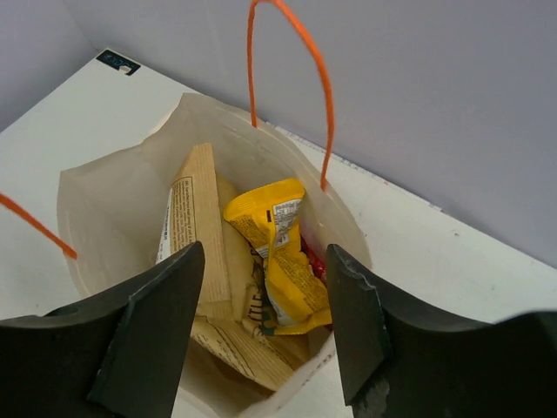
* **the yellow pouch at pixel x=283, y=252 z-depth:** 0.260 m
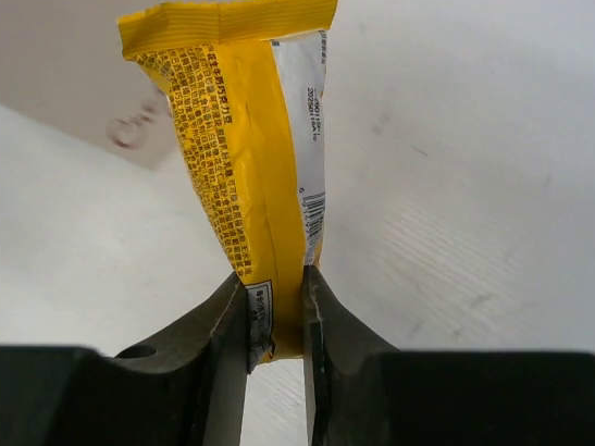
* **the yellow pouch at pixel x=248, y=168 z-depth:** 0.116 m
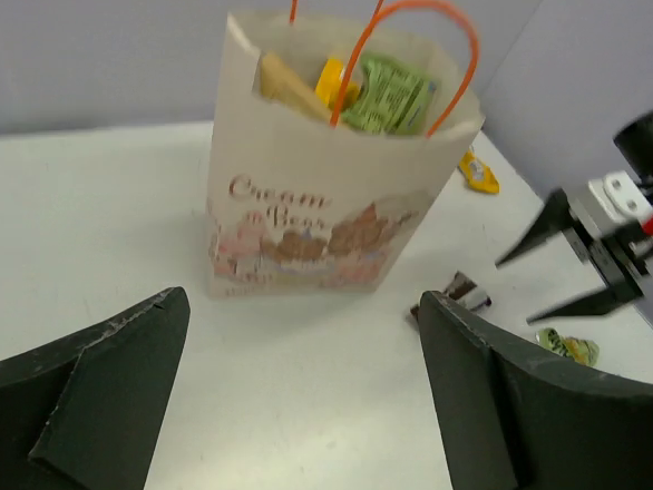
* **the yellow pouch at pixel x=478, y=170 z-depth:** 0.741 m
